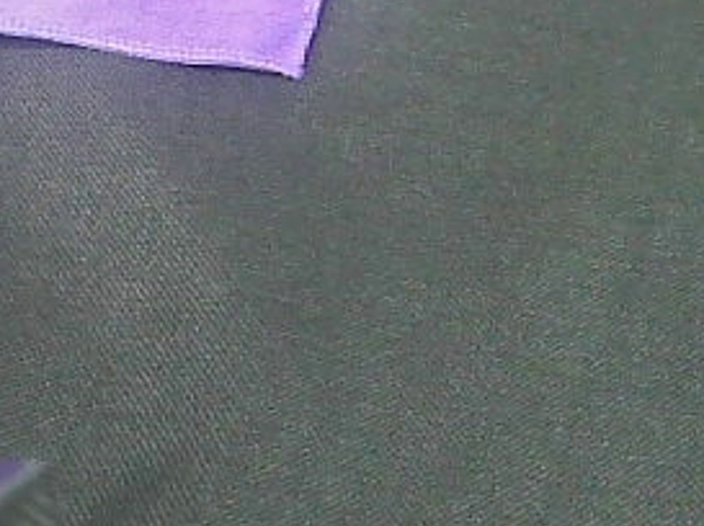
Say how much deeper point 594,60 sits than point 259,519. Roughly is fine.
About 0.07 metres.

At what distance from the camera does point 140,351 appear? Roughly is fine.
About 0.38 metres.

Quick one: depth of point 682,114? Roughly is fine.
About 0.40 metres.

